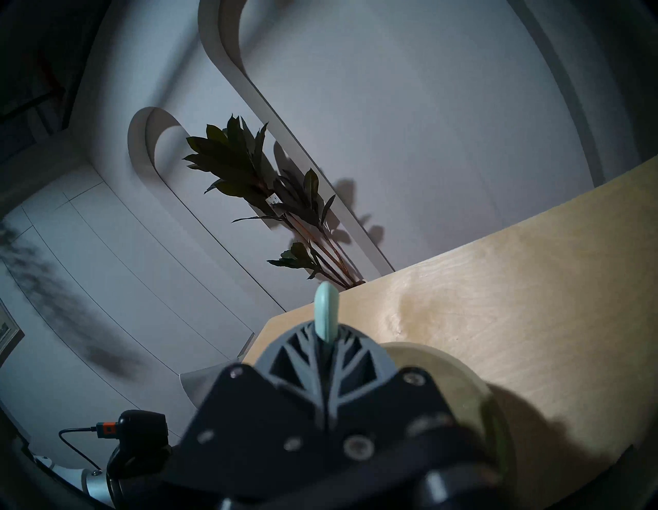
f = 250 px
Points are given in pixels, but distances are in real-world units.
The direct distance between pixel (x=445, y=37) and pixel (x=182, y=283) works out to 262.5 centimeters.
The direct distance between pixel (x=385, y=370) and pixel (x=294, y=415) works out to 3.3 centimeters.
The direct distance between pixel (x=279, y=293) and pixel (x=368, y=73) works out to 195.7 centimeters.
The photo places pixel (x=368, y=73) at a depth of 120.2 centimeters.
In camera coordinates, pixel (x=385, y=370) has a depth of 8.0 centimeters.
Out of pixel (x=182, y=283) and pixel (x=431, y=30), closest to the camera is pixel (x=431, y=30).
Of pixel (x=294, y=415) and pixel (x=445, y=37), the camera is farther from pixel (x=445, y=37).
